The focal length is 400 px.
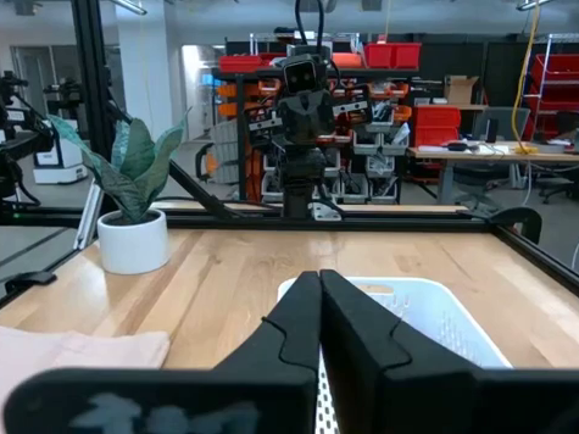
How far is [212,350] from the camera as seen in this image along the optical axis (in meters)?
0.40

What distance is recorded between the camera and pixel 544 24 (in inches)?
158.98

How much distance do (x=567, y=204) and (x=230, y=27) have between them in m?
3.88

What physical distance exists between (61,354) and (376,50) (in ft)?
7.23

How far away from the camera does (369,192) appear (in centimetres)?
241.8

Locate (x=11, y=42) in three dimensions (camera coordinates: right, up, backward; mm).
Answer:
(-2999, 1887, -4136)

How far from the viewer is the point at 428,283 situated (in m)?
0.34

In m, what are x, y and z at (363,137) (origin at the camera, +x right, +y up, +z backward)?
(0.438, 0.472, -2.348)

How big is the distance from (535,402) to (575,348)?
469 mm

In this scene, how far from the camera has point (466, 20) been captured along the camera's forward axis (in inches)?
163.27

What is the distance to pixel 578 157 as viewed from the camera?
6.967 ft

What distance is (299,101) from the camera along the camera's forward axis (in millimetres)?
560

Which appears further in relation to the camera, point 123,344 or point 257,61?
point 257,61

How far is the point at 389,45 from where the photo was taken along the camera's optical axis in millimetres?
2155

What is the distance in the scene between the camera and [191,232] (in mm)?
739

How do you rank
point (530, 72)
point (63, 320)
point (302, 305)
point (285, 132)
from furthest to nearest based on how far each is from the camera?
point (530, 72), point (285, 132), point (63, 320), point (302, 305)

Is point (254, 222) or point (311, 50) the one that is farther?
point (254, 222)

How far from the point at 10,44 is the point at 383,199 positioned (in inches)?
171.39

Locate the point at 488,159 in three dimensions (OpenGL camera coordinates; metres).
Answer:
(1.068, 0.312, -2.144)

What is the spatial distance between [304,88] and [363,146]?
5.851ft

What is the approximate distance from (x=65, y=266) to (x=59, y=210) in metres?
0.25

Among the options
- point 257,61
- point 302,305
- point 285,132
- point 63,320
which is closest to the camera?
point 302,305

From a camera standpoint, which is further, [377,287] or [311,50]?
[311,50]
